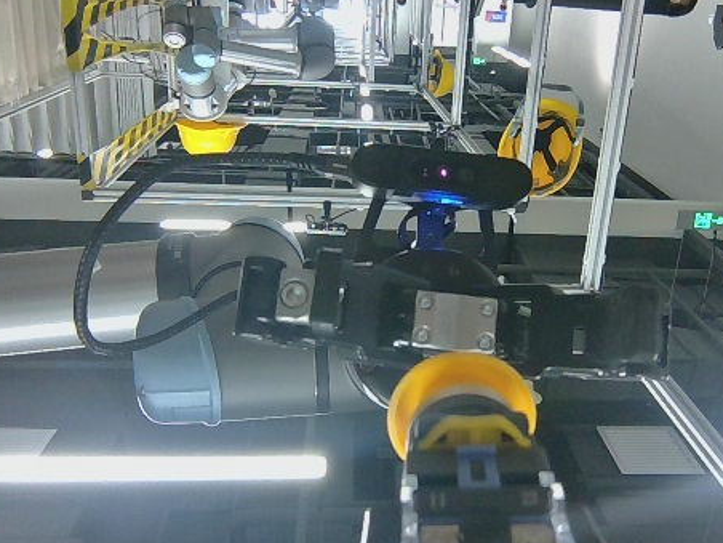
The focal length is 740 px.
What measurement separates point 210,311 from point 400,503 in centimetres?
27.5

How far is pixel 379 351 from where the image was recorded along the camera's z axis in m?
0.260

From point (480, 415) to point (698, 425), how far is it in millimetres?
976

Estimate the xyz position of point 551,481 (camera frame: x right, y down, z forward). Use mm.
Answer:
(37, 41, 143)

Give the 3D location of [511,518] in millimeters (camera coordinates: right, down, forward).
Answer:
(27, 45, 133)

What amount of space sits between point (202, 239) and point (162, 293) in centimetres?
4.9

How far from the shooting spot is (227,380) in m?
0.412

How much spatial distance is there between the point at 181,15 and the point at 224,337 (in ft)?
6.563

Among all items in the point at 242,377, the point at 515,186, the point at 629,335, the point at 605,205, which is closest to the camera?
the point at 629,335

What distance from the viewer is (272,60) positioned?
2372 millimetres

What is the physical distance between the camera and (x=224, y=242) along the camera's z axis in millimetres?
510

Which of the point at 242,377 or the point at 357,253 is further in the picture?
the point at 242,377

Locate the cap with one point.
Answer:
(458, 370)

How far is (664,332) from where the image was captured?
212 millimetres

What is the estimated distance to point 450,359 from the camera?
0.189m

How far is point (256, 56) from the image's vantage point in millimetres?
2330

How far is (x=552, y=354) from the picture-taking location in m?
0.246

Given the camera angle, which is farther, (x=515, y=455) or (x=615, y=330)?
(x=615, y=330)
